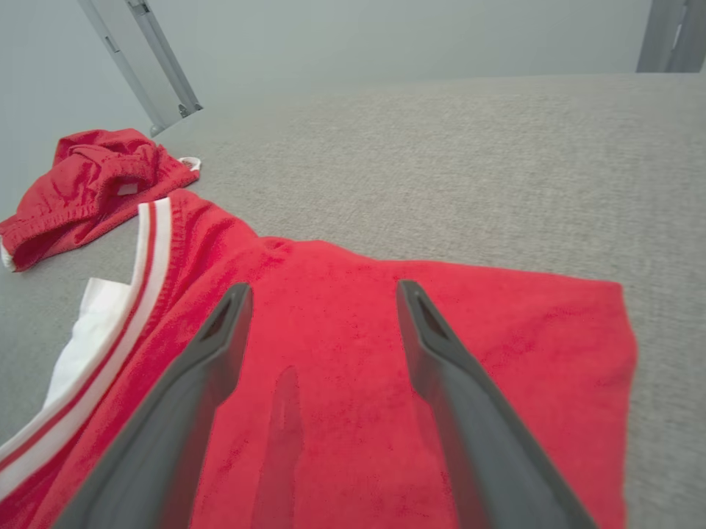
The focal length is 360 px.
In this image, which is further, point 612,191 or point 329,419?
point 612,191

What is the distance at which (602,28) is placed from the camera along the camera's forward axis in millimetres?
502

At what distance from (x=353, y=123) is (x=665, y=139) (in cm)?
21.0

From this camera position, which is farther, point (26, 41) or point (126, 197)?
point (26, 41)

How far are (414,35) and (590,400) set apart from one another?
63.7 cm

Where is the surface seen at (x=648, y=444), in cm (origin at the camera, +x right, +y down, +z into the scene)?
(9.2, 5.6, 11.9)

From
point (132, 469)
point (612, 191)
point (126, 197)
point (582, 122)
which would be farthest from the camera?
point (126, 197)

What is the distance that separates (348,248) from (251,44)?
72.4 centimetres

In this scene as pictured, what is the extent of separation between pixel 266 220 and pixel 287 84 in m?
0.634

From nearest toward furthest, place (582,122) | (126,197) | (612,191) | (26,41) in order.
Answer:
1. (612,191)
2. (582,122)
3. (126,197)
4. (26,41)

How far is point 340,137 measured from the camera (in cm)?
30.5

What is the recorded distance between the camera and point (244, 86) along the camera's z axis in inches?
32.18

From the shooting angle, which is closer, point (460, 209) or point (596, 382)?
point (596, 382)

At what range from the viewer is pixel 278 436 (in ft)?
0.465

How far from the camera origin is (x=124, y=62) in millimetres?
766

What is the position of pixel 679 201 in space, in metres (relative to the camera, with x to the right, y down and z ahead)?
(0.150, -0.029, 0.179)

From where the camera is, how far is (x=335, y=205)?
0.787 feet

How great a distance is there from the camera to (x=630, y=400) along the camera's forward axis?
5.05 inches

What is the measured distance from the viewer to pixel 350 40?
64.7cm

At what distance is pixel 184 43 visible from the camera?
0.797 m

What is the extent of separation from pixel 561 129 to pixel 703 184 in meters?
0.083

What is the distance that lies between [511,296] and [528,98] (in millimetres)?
199

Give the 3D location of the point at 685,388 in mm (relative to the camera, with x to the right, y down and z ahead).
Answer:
(109, 41, 127)
